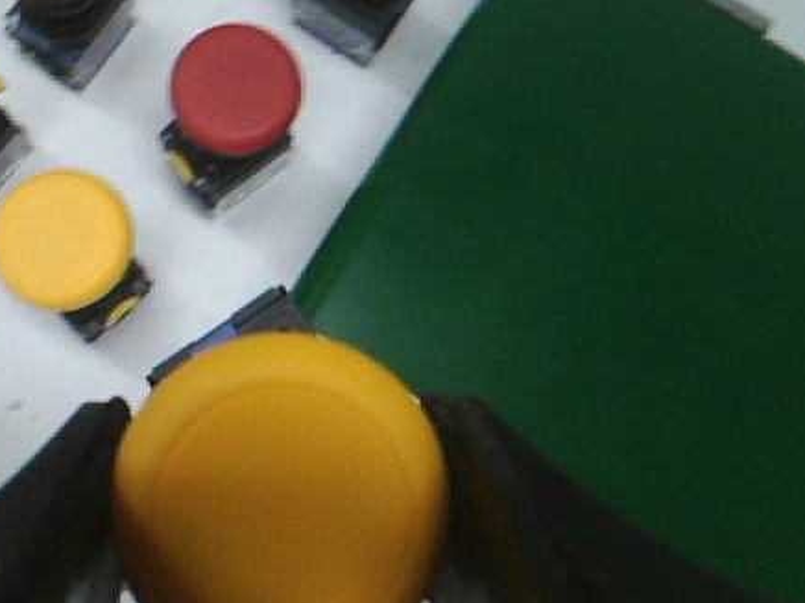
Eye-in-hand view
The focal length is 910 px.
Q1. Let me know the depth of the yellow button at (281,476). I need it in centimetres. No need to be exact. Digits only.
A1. 10

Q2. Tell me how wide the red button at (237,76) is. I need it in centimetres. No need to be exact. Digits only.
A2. 4

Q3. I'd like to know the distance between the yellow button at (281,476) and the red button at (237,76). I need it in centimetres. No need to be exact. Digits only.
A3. 17

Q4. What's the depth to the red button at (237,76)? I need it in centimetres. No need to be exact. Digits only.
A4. 26

